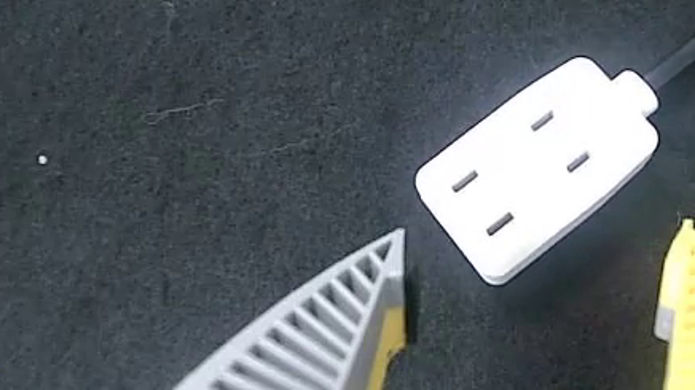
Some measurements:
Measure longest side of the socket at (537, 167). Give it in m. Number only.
0.055
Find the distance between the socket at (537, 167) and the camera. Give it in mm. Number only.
156
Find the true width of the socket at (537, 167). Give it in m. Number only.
0.030
